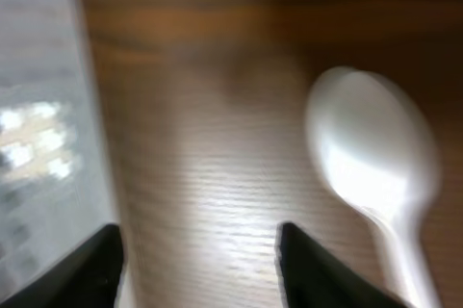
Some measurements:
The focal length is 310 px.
Query: Which way, right or left, must a person slide the pale handle near (411, 277) in this image to put it in line with the gripper?
Result: left
Query: Should the gripper move to the right or to the left in order to line up with the white spoon near (372, 150)?
Result: right
Query: Relative to the photo, should the white spoon near (372, 150) be pushed down or up so it arrives at the pale handle near (411, 277)?
Result: down
